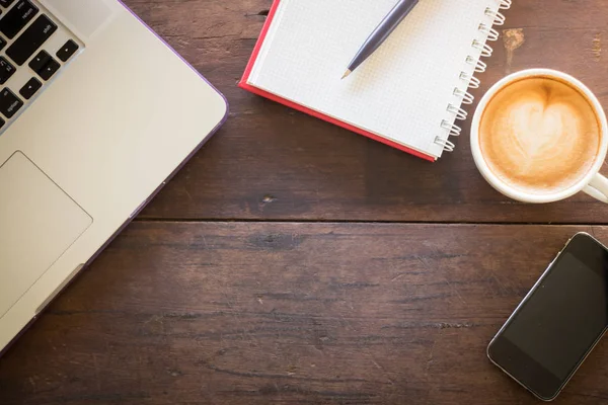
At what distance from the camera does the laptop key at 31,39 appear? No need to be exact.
71 cm
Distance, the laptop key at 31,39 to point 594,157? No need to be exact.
43 cm
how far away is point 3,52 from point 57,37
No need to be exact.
4 cm
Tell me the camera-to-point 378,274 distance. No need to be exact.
79 cm
